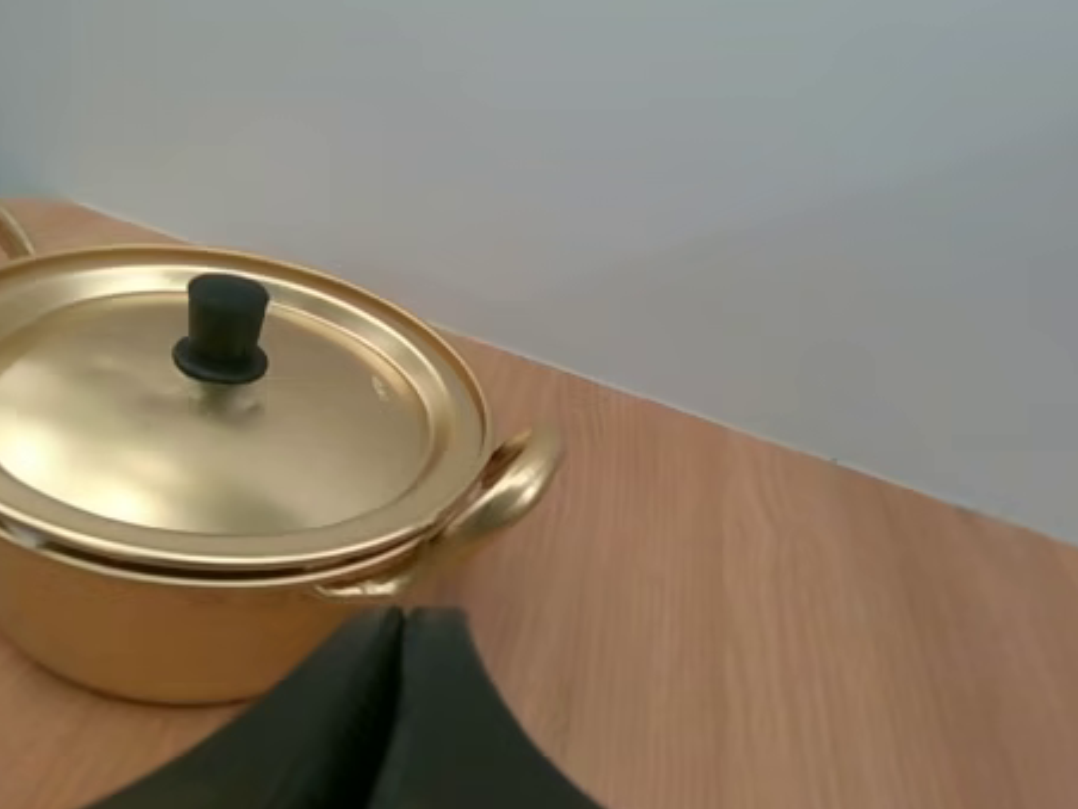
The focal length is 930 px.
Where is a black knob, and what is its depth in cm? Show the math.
Location: (220, 351)
Edge pixels: (218, 383), (222, 275)
Apparent size = sqrt((222 - 218)**2 + (383 - 275)**2) = 108 px
Real size ~ 3.1 cm
Distance from the camera = focal length * real size / apparent size = 930 * 3.1 / 108 = 26.7 cm
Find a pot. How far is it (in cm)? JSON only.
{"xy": [194, 454], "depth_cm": 24.8}
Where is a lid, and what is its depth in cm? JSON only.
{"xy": [172, 406], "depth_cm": 25.9}
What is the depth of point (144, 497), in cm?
23.4
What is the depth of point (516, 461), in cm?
25.2
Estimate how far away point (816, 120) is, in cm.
41.7
